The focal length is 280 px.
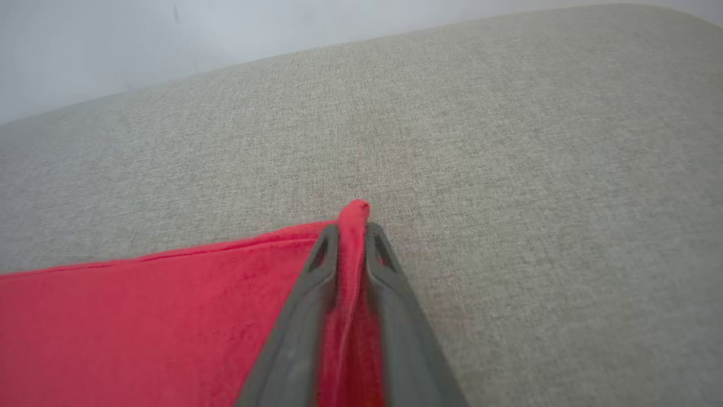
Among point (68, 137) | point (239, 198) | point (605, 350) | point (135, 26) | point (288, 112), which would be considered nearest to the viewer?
point (605, 350)

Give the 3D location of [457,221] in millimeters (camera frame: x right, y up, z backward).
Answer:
(36, 1, -106)

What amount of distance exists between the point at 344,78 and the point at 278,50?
230mm

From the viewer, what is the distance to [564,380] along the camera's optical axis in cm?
7.7

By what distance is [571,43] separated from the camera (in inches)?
6.60

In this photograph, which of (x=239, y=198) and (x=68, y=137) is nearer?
(x=239, y=198)

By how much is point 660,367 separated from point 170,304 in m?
0.16

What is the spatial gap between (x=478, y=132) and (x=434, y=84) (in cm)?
4.5

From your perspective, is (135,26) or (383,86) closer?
(383,86)

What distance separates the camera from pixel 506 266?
95 mm

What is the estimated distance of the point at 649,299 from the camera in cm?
8.4

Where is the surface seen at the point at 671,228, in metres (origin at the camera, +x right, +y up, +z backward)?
(0.111, -0.001, -0.095)

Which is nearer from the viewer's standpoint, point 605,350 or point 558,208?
point 605,350

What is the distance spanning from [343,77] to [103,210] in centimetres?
14.8

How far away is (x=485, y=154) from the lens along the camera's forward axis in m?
0.12

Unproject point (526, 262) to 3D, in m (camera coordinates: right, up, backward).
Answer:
(0.056, -0.013, -0.095)

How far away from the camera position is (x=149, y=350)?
9.0 centimetres

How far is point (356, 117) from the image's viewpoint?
146 millimetres

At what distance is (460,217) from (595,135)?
7.8 centimetres

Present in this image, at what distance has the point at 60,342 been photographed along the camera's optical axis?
95 mm

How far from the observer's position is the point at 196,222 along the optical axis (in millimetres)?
121

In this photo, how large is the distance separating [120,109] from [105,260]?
0.14 meters

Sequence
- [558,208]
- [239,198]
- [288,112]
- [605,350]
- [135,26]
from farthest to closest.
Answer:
[135,26], [288,112], [239,198], [558,208], [605,350]
